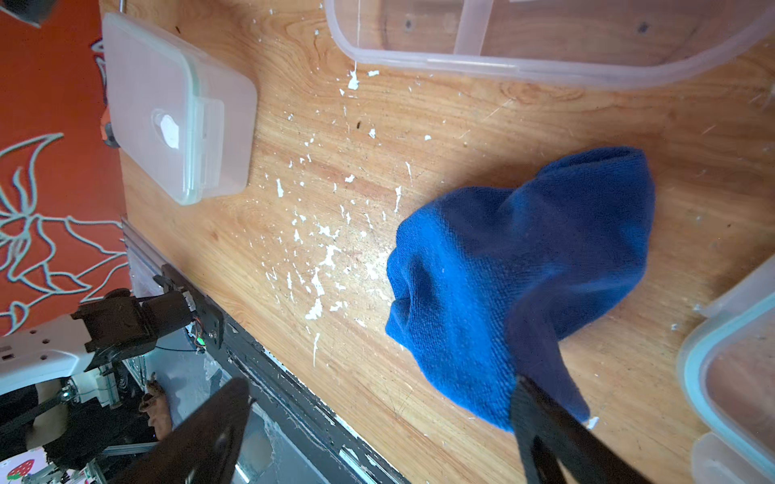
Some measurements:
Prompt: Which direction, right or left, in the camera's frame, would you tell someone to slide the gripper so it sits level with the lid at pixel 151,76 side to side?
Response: Left

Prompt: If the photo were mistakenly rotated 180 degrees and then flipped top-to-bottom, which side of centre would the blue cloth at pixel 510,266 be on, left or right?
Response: Left

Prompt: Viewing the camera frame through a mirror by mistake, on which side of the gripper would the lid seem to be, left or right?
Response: Right

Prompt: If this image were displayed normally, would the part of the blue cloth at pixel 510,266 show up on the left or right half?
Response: Right

